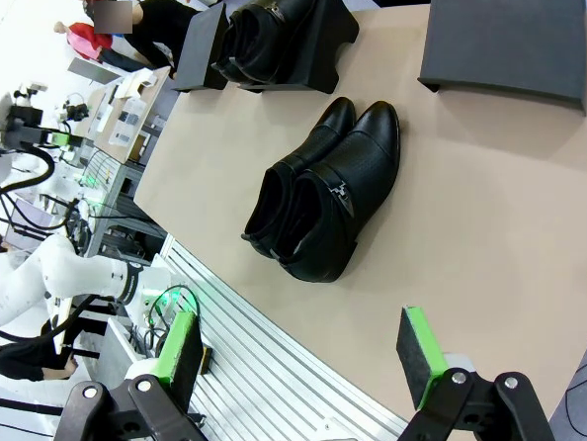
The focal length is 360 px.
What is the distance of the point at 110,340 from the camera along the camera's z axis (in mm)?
1123

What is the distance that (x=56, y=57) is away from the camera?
8.977ft

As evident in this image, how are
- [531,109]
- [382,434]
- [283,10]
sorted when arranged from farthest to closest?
[283,10], [382,434], [531,109]

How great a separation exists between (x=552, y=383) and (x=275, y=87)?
0.656 metres

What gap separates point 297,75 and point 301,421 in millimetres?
627

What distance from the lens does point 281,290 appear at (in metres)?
0.550

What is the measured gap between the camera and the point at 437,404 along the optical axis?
0.290 ft

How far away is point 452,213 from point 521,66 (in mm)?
193

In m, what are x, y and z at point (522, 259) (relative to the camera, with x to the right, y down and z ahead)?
(0.245, 0.041, 0.327)

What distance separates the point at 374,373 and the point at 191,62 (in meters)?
0.906

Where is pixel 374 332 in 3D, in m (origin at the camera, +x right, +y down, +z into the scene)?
(0.101, 0.139, 0.424)

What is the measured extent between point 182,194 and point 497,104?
0.727 metres

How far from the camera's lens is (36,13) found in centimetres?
240.9

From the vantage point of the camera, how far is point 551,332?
282mm

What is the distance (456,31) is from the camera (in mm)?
373

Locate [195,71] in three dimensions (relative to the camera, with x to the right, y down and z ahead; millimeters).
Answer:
(-268, -408, 898)

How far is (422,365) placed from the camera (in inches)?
4.38

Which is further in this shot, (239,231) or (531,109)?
(239,231)

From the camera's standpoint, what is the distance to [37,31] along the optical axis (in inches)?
98.19

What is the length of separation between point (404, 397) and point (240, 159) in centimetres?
55.2

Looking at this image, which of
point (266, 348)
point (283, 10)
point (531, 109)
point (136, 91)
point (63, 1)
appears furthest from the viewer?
point (63, 1)

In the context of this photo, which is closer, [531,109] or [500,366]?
[500,366]
